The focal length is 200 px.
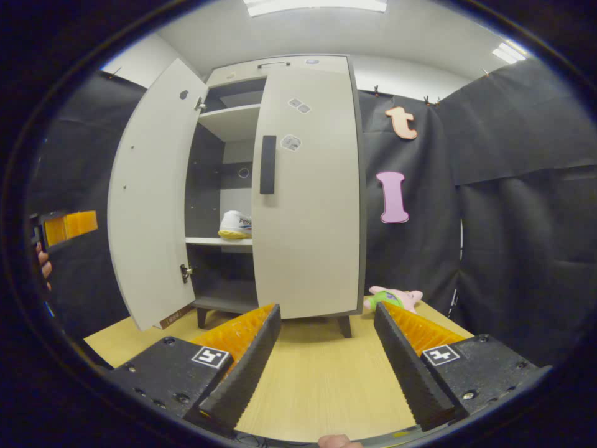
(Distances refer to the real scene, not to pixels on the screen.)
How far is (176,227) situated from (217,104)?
0.55 metres

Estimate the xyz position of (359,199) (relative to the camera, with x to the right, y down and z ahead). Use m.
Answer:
(0.144, -0.068, 0.458)

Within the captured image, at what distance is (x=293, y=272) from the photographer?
46.2 centimetres

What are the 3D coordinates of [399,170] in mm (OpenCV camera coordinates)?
(542, -340, 949)

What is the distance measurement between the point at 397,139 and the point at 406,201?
1.409 feet

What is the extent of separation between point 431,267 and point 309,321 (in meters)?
0.80

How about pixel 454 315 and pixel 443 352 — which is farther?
pixel 454 315

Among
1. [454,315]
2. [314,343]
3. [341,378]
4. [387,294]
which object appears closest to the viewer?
[341,378]

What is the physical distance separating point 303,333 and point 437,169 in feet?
3.83

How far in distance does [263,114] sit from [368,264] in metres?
0.90

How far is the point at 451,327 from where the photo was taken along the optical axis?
1.404 feet

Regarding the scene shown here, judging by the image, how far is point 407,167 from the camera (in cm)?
94.2

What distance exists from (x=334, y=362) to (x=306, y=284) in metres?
0.24

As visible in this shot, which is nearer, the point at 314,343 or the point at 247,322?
the point at 247,322

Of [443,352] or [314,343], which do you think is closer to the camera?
[443,352]

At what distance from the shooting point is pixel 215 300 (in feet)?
1.66

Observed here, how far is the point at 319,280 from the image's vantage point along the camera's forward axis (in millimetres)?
464

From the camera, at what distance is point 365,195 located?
45.8cm

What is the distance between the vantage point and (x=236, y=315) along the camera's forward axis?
2.032 ft

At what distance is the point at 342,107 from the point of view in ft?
1.46

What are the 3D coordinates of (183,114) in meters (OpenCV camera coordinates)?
(-0.351, -0.364, 0.427)

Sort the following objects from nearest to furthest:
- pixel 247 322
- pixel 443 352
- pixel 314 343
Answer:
pixel 443 352, pixel 247 322, pixel 314 343

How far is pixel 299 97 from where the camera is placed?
44.6cm
